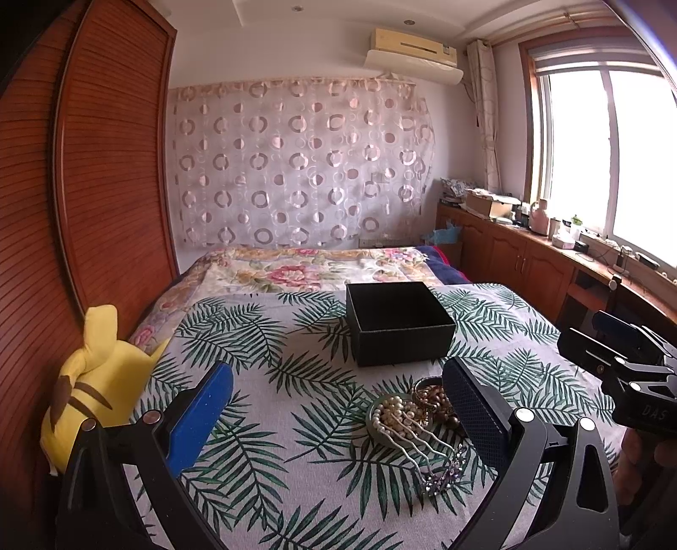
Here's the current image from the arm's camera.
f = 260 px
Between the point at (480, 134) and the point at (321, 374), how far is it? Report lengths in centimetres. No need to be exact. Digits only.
246
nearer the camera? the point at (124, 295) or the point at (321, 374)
point at (321, 374)
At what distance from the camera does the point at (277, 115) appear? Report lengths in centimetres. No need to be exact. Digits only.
172
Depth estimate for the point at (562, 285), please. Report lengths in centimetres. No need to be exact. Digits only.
100
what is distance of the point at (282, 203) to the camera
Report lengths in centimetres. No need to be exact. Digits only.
205
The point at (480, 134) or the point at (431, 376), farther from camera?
point at (480, 134)
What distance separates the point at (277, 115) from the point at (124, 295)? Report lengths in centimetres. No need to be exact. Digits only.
175
